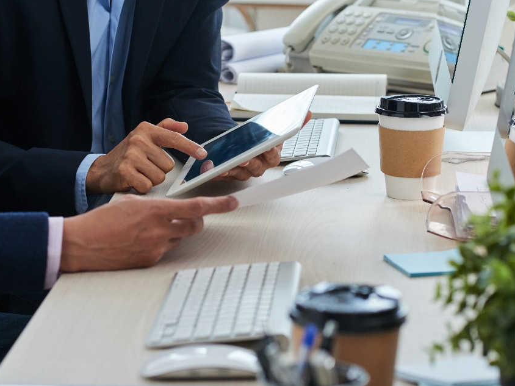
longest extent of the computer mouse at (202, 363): 9.6 centimeters
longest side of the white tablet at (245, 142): 22.6 centimeters
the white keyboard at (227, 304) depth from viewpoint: 112.0 centimeters
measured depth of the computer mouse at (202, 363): 100.0 centimeters
